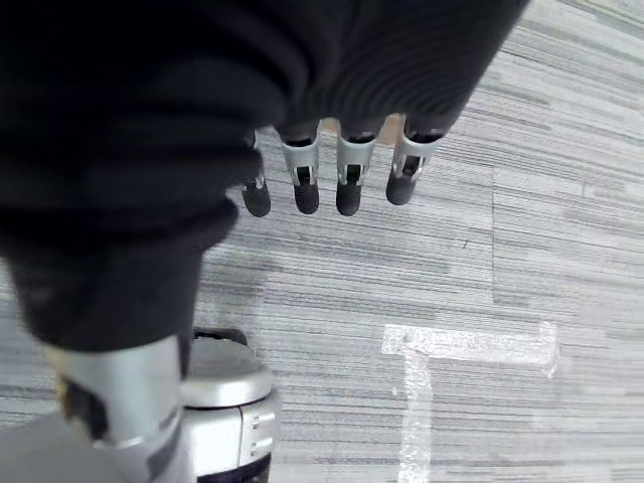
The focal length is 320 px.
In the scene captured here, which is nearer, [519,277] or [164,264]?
[164,264]

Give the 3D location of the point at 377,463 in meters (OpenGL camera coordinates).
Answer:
(0.120, -0.349, -0.537)

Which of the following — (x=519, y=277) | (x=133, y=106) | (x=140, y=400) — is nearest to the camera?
(x=133, y=106)

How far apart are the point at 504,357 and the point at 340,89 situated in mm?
679

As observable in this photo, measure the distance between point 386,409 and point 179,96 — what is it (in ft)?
1.961

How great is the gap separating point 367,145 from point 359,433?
530 mm

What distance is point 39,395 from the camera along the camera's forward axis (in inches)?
19.14

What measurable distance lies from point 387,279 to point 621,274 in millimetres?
503

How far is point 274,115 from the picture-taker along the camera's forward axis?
7.3 cm

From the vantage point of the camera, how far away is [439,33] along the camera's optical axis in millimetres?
63

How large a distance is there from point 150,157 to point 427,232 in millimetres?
620

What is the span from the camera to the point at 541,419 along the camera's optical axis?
0.587 metres

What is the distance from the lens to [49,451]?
155mm

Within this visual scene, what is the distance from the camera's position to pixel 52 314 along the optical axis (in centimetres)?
9.9

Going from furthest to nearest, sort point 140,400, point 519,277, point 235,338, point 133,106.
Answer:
point 519,277 → point 235,338 → point 140,400 → point 133,106

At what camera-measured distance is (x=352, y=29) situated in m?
0.061

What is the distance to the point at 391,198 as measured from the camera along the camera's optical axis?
0.181 m

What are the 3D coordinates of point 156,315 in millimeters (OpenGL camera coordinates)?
(-52, -20, -110)

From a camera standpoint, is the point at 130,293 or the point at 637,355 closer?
the point at 130,293

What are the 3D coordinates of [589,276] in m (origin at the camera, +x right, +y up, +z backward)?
(0.577, -0.040, -0.648)

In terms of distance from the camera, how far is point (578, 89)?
2.312 ft

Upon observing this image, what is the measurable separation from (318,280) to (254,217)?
165 mm
